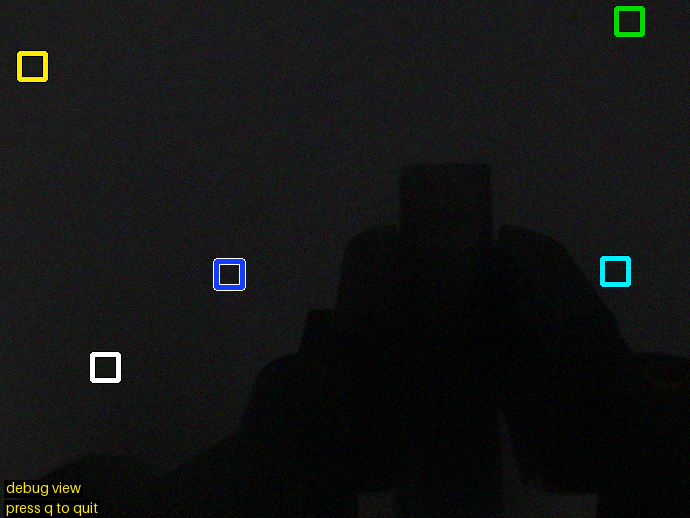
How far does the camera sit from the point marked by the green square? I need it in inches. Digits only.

5.9

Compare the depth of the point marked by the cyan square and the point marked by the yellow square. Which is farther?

point marked by the yellow square

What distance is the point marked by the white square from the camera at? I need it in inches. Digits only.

6.0

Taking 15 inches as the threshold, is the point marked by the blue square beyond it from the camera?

No

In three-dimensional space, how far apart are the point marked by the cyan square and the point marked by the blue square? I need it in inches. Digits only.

3.6

